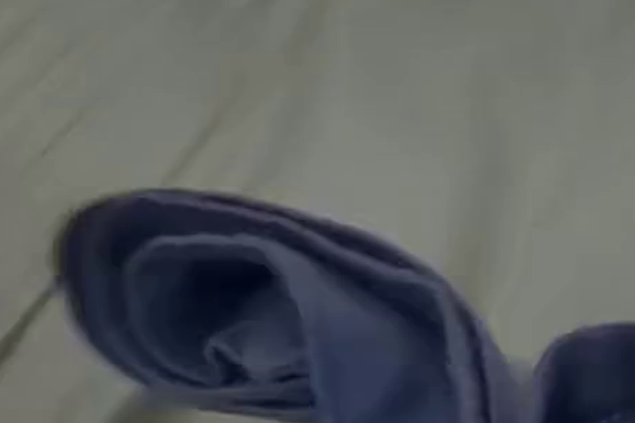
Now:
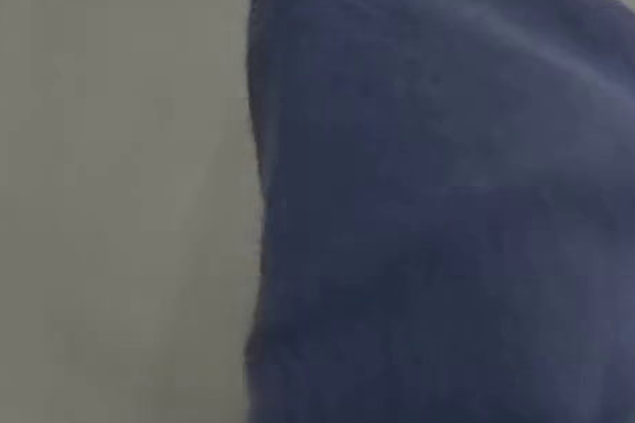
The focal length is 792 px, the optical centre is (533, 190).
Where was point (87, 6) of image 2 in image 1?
[30, 156]
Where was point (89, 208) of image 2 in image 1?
[6, 250]
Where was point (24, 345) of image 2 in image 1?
out of view
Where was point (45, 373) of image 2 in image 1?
out of view
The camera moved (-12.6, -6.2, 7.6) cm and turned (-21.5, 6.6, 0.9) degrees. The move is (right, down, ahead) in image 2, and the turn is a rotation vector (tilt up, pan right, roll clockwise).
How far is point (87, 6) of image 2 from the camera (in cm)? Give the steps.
In image 1: (30, 156)
Lens distortion: too large to triangulate
Depth: about 13.2 cm
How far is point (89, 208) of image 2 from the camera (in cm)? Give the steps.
In image 1: (6, 250)
Lens distortion: too large to triangulate
Depth: about 12.5 cm
